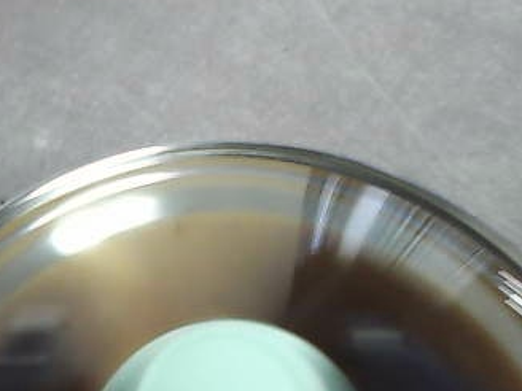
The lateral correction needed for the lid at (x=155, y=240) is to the left.
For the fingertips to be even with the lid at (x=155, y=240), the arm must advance 2.2 inches.
